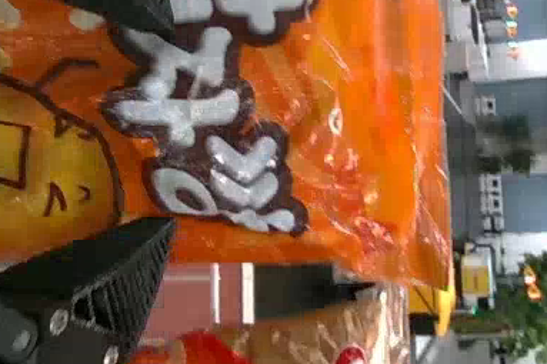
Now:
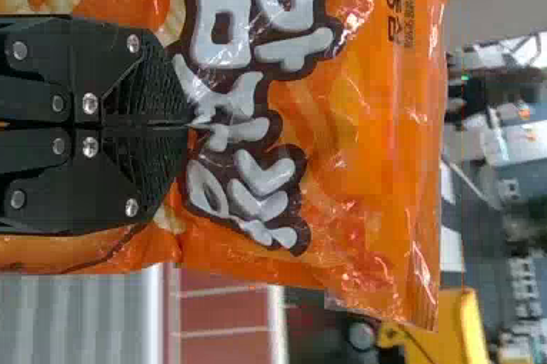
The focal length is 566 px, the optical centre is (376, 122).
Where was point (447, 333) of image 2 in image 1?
hidden
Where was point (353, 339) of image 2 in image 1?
hidden
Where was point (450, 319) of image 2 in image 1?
hidden
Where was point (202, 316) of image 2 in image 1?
hidden
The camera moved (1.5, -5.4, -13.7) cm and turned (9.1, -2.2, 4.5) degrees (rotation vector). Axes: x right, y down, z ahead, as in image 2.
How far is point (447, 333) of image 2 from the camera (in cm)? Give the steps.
Same point in image 1: hidden, so can't triangulate
Depth ≈ 302.5 cm
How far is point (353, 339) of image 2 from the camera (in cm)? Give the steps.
Same point in image 1: hidden, so can't triangulate
Depth ≈ 309.8 cm
